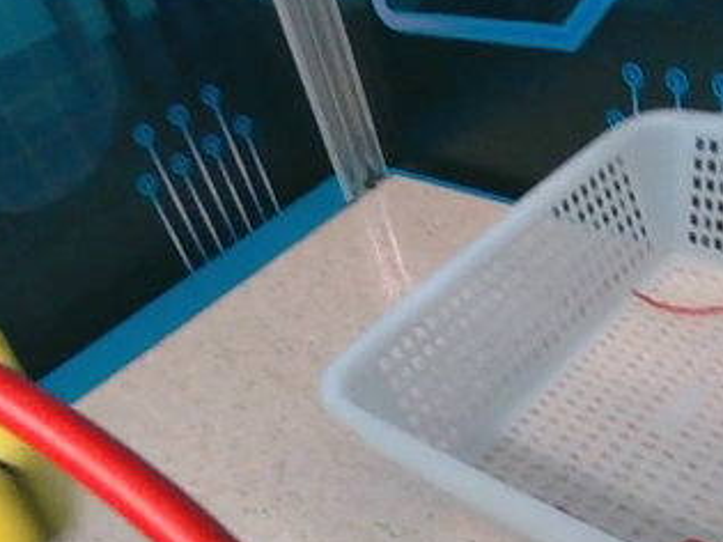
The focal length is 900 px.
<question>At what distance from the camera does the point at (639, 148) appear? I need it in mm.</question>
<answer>Close to 633mm.</answer>
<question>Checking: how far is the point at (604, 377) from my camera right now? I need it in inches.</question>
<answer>22.6in or so.</answer>
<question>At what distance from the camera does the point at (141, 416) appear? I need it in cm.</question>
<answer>The camera is 69.9cm from the point at (141, 416).</answer>
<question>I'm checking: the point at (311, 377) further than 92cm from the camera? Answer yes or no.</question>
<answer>No</answer>
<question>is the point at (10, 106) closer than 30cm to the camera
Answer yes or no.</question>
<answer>No</answer>
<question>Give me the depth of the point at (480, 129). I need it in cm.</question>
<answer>Somewhere near 81.7cm.</answer>
